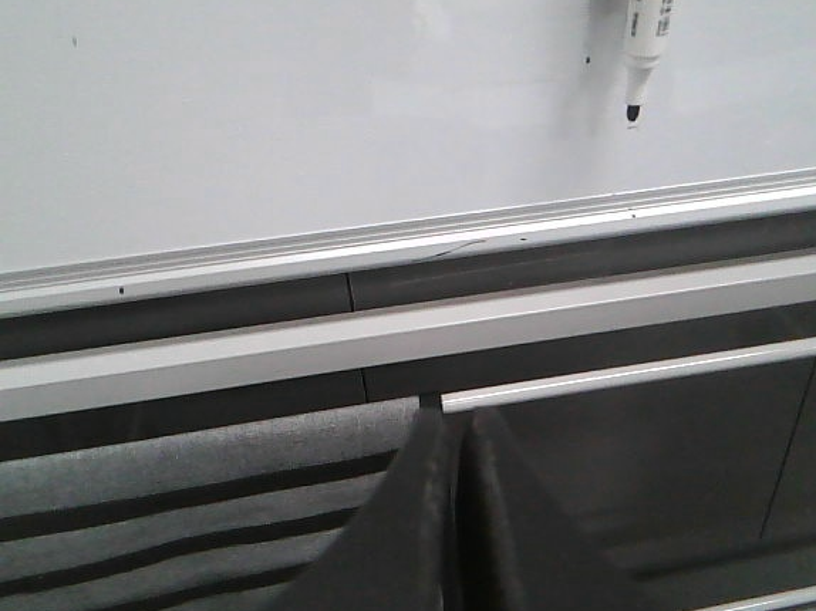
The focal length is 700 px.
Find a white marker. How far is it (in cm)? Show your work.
Location: (646, 39)
Edge pixels: (626, 30), (667, 35)
Size in the image = √((667 − 626)² + (35 − 30)²) = 41 px
Real size ≈ 1.4 cm
Distance from the camera = focal length × real size / size in the image = 700 × 1.4 / 41 = 23.9 cm
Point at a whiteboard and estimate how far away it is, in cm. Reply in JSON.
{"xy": [204, 97], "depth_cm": 24.5}
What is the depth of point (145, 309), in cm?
27.5
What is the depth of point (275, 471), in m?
0.333
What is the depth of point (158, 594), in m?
0.363
